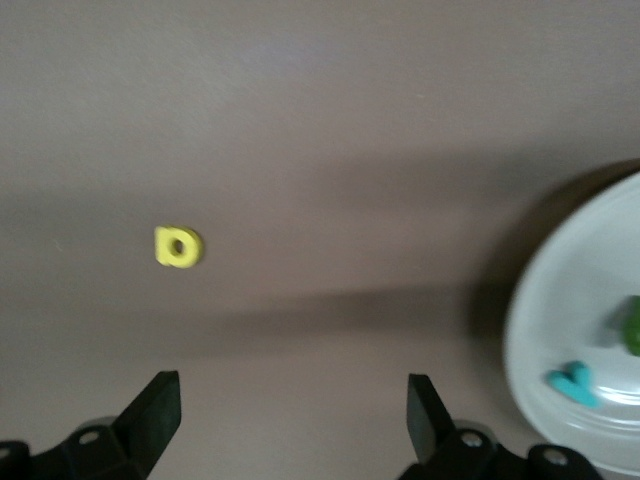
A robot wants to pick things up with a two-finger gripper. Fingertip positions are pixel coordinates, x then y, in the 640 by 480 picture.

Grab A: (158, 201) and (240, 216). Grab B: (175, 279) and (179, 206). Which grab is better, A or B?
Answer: B

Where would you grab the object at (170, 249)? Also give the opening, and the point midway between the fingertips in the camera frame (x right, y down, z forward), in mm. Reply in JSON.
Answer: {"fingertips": [[145, 242], [218, 248]], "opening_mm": 47, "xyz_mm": [-88, 2, 241]}

